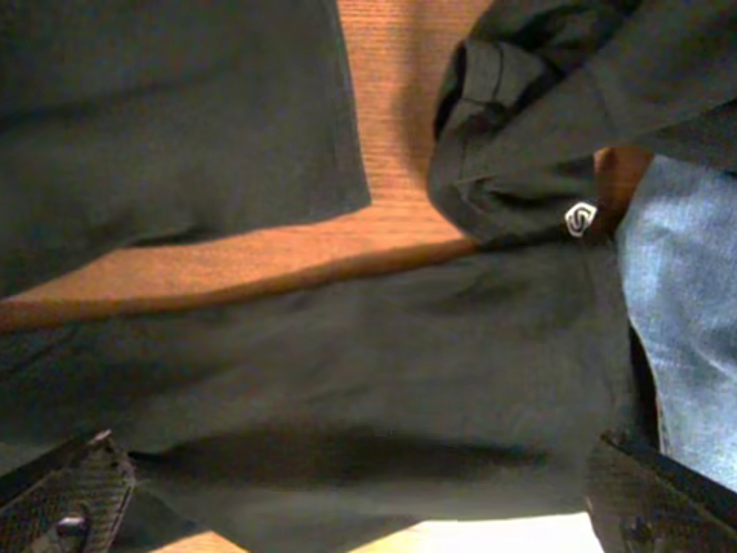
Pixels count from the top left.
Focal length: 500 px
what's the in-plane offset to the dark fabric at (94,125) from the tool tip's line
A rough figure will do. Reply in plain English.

14 cm left and 3 cm up to line up with the dark fabric at (94,125).

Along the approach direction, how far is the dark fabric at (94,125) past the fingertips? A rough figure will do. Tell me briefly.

Something like 20 cm.

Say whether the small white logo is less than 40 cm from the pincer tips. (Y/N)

Y

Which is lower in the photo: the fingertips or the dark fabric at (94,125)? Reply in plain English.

In the photo, the fingertips appear lower than the dark fabric at (94,125).

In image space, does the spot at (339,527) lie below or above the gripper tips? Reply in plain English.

The spot at (339,527) appears below the gripper tips in the shot.

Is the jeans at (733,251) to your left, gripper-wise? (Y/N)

N

